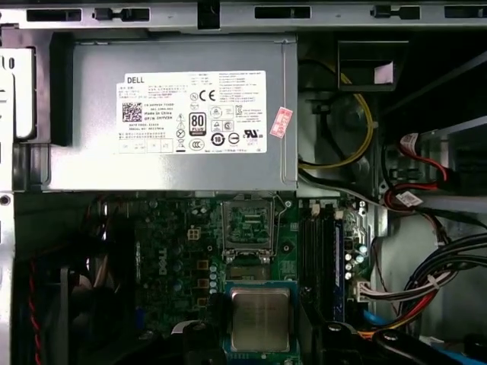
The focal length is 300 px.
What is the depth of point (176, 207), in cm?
29.6
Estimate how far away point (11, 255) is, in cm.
14.4
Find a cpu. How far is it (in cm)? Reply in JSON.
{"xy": [260, 319], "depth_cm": 15.0}
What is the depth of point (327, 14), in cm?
14.5
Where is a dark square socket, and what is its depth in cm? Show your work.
Location: (248, 224)
Edges: (248, 198), (248, 250)
Size in pixels = 250 - 198 = 52 px
Real size ≈ 5.0 cm
Depth = focal length * real size / size in pixels = 300 * 5.0 / 52 = 28.8 cm
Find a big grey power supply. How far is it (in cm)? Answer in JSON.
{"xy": [175, 113], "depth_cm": 15.6}
